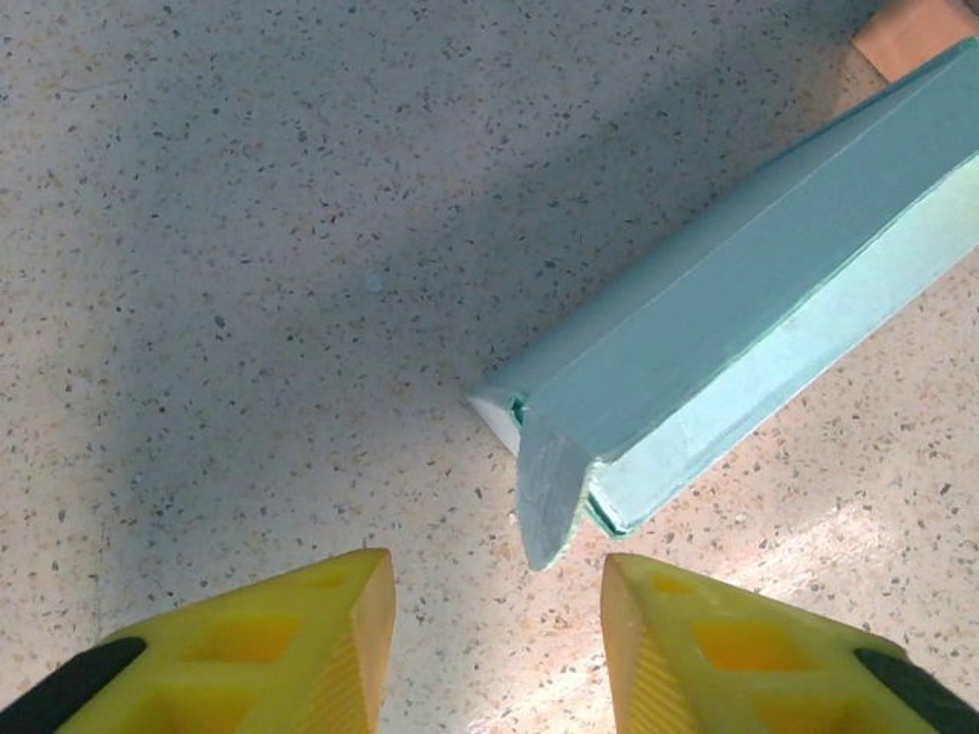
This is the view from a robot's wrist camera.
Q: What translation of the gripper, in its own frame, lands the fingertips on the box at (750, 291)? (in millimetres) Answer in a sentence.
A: Head 59 millimetres right, 25 millimetres up and 67 millimetres forward.
